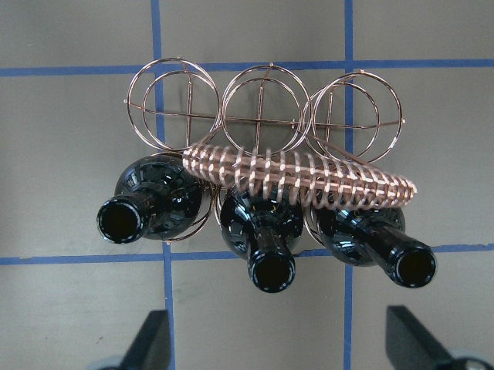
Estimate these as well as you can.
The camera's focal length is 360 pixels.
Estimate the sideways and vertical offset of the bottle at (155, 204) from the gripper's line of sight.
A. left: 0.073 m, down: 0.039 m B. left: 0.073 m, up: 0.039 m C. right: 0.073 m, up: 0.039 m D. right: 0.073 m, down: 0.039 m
B. left: 0.073 m, up: 0.039 m
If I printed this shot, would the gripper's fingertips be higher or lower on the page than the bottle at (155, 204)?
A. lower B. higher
A. lower
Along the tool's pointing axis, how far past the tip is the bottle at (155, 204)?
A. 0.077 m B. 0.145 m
A. 0.077 m
